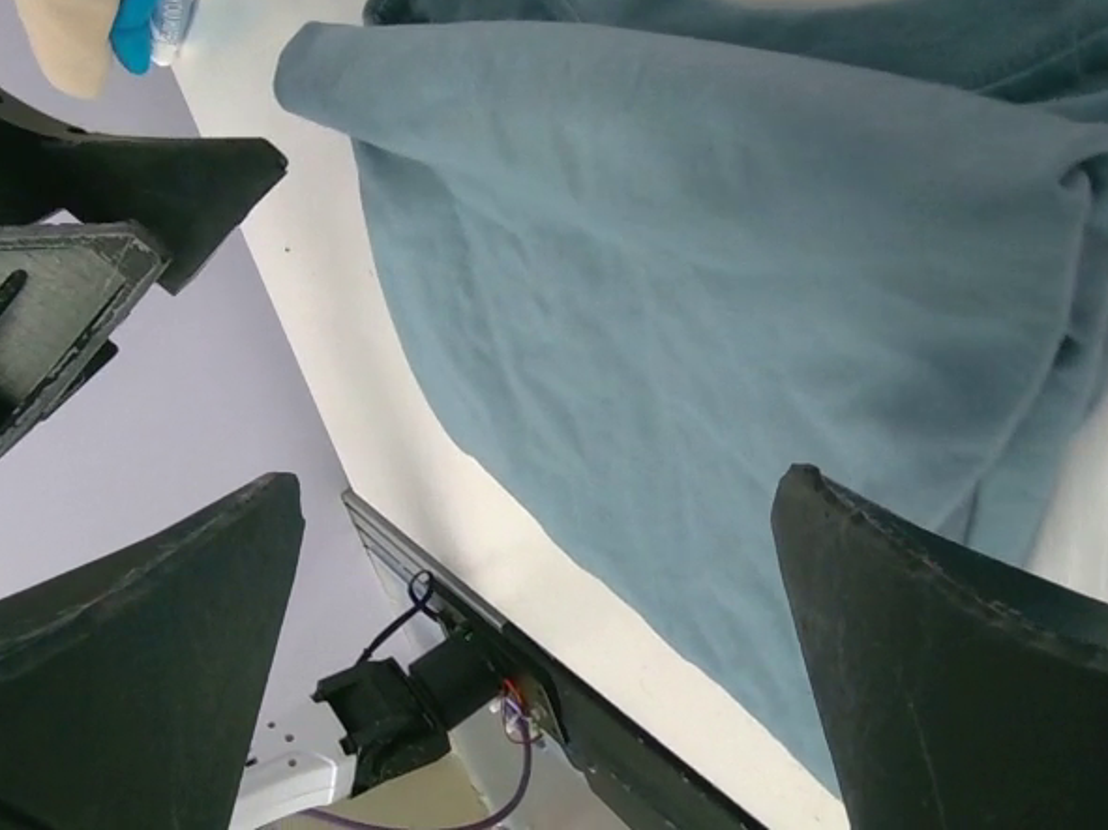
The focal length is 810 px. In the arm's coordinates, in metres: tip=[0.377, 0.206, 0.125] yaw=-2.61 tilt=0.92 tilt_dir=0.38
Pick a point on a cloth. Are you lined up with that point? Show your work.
Cloth: at (767, 231)
Where the gripper would land, going straight down: (841, 290)
Gap right in the image ≈ -0.021 m
Gap up in the image ≈ 0.007 m
Image right, in the arm's axes = (cos(yaw), sin(yaw)) = (cos(-2.61), sin(-2.61)) = (-0.862, -0.507)
Image up, in the arm's axes = (-sin(yaw), cos(yaw)) = (0.507, -0.862)
Move = gap right × image right + gap up × image up = -0.021 × (-0.862, -0.507) + 0.007 × (0.507, -0.862) = (0.022, 0.005) m
New position = tip + move = (0.377, 0.206) + (0.022, 0.005) = (0.399, 0.211) m
Distance to move = √(0.022² + 0.005²) = 0.023 m
Lined up (within 0.02 m)? 0.023 ≥ 0.02, so no
